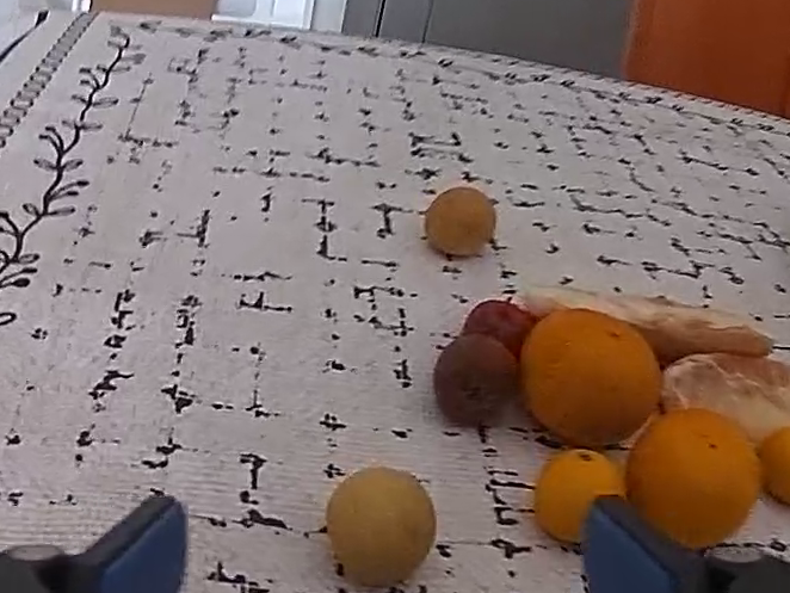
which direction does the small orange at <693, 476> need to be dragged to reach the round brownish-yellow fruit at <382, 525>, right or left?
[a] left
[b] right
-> a
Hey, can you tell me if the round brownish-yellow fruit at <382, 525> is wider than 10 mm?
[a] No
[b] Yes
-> b
